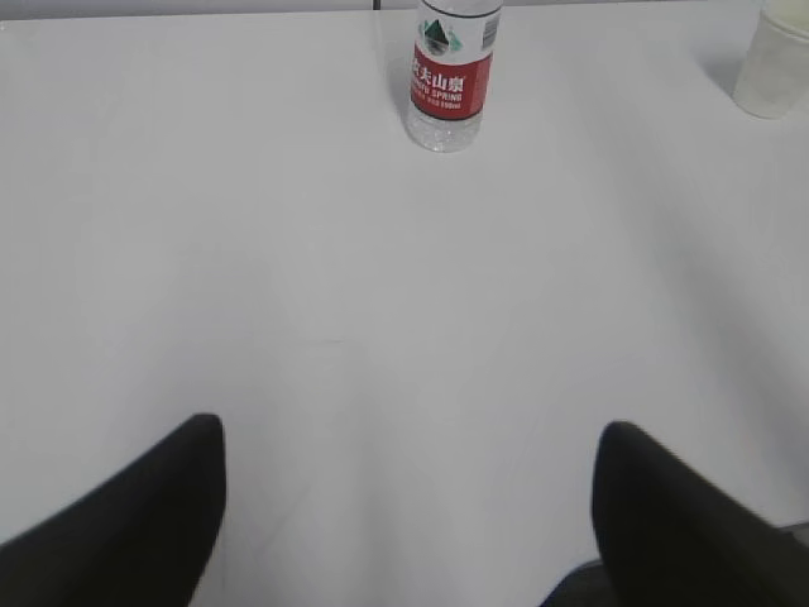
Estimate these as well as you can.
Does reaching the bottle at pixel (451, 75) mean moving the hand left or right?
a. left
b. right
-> b.
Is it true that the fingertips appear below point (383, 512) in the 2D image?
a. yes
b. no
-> b.
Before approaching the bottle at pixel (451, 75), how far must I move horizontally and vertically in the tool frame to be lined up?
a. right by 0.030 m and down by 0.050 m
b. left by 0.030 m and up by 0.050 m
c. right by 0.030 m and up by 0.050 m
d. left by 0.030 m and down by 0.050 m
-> c.
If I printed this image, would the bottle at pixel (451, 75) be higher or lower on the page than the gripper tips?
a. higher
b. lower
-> a.
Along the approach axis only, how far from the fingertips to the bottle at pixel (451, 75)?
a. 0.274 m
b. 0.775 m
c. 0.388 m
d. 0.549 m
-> c.
